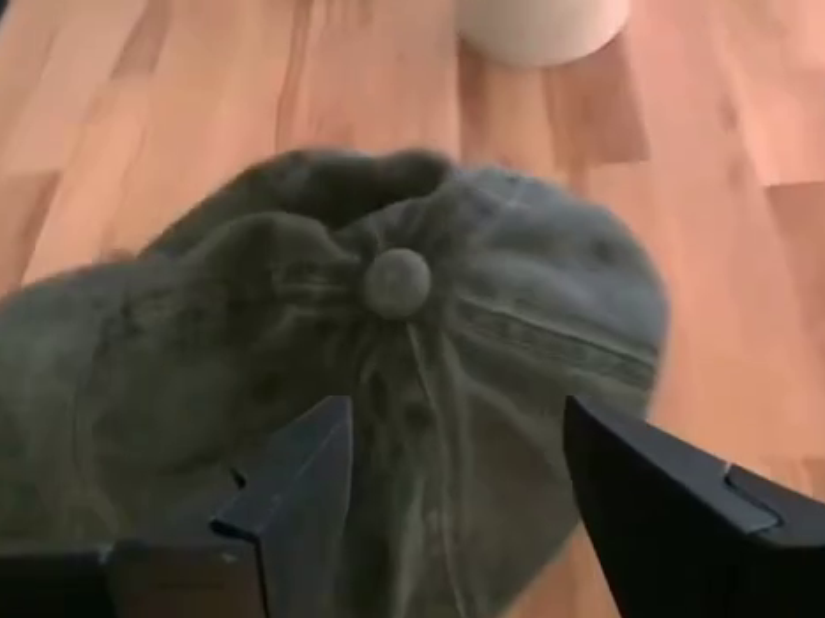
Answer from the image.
### Would the hand remain short of the grey fabric hat following a 5 cm forward move along its axis? Reply YES or NO.
YES

